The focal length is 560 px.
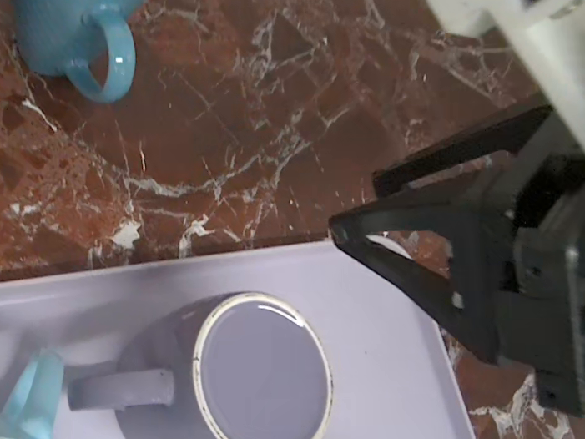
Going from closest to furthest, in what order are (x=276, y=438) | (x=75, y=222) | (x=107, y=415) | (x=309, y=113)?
(x=276, y=438)
(x=107, y=415)
(x=75, y=222)
(x=309, y=113)

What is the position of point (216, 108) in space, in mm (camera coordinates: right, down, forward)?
(-57, -75, 416)

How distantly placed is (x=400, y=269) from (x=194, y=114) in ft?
0.680

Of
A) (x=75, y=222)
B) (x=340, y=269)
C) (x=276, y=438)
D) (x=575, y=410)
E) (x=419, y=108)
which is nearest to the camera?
(x=575, y=410)

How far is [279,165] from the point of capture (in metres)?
0.431

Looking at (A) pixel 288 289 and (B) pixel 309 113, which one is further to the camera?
(B) pixel 309 113

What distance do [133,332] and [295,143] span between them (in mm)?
196

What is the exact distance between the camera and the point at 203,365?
0.244 metres

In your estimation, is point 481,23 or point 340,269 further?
point 340,269

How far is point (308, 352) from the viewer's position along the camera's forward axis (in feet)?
0.914

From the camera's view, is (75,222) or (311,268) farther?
(311,268)

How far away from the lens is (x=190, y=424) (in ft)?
0.786

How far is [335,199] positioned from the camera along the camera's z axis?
0.452 m

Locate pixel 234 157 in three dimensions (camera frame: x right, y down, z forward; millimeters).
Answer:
(-44, -41, 410)

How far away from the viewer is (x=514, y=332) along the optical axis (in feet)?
0.665

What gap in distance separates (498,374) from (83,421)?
323 mm

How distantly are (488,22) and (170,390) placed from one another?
0.170 meters

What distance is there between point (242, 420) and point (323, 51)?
33.0 cm

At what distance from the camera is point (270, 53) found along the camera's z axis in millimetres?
465

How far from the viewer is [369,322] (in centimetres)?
42.4

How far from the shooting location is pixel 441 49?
58.7 cm

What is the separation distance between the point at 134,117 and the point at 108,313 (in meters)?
0.131

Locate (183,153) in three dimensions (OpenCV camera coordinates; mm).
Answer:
(-76, -42, 385)
